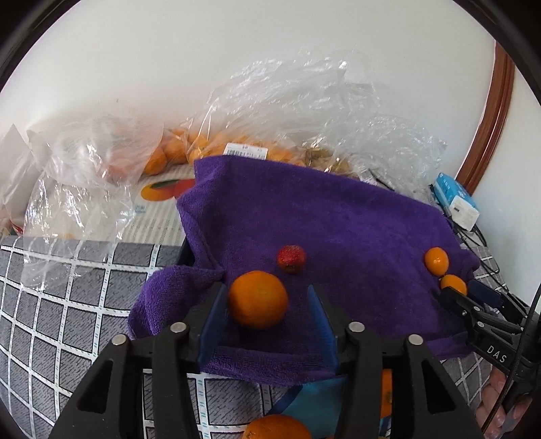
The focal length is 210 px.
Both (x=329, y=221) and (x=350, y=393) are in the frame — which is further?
(x=329, y=221)

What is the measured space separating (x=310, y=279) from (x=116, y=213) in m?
0.19

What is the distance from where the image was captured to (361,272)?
18.0cm

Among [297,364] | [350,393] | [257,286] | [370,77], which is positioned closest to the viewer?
[350,393]

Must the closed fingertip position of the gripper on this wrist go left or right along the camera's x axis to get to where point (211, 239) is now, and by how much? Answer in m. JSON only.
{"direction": "left", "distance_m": 0.043}

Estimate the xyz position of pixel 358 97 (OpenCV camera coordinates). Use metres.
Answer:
(0.151, -0.226, 0.265)

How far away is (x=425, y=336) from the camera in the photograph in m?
0.14

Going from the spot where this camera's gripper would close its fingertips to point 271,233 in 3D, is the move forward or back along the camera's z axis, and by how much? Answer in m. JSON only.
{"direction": "forward", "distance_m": 0.064}

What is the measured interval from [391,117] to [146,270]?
0.40 meters

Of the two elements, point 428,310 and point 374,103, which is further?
point 374,103

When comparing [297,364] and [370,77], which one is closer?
[297,364]

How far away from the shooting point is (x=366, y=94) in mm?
265

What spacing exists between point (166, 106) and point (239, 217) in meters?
0.25

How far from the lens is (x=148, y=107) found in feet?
0.86

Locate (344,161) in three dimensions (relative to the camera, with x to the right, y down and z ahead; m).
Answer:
(0.107, -0.100, 0.261)

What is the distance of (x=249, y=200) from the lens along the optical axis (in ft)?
0.70

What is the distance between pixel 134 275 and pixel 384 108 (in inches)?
17.80

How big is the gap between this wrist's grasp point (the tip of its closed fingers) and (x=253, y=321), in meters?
0.02

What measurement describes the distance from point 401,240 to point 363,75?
28.6 cm

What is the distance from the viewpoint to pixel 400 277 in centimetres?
18.1

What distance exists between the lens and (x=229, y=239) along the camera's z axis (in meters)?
0.18

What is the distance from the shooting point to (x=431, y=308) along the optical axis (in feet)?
0.52

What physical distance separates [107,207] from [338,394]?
25.0 centimetres

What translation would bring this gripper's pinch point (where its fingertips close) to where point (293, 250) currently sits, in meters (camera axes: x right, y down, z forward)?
(0.021, -0.022, 0.031)

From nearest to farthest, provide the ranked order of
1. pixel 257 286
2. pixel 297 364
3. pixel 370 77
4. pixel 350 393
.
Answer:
pixel 350 393 < pixel 297 364 < pixel 257 286 < pixel 370 77

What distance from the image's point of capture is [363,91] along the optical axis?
26.4 centimetres

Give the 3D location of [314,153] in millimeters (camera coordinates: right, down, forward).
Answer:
(69, -117, 281)
